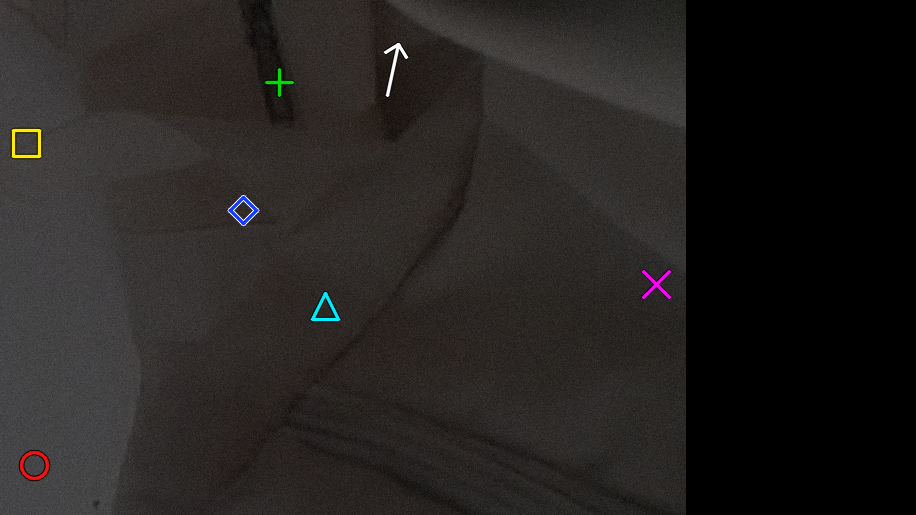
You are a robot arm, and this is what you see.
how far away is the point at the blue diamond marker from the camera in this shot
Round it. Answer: 36 cm.
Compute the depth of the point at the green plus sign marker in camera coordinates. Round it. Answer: 34 cm.
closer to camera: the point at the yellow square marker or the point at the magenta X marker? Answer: The point at the magenta X marker.
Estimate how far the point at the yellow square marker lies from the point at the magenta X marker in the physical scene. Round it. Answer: 23 cm.
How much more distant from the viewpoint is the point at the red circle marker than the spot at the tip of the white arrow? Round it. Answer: 17 cm.
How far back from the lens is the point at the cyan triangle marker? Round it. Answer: 31 cm.
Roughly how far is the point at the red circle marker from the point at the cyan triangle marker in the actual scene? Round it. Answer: 23 cm.
